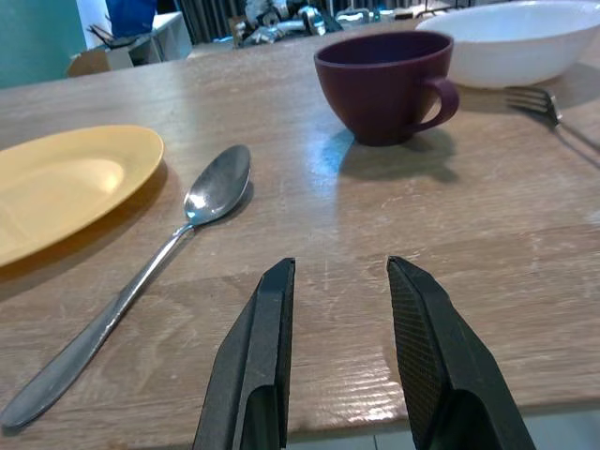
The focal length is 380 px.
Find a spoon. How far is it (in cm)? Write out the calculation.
Position in the image: (177, 234)
Edges: (18, 429), (249, 153)
Size in the image = √((249 − 18)² + (429 − 153)²) = 360 px
Actual size ≈ 19.5 cm
Depth = focal length × actual size / size in the image = 380 × 19.5 / 360 = 20.6 cm
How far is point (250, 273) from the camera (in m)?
0.190
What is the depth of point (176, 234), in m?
0.220
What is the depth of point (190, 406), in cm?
13.8
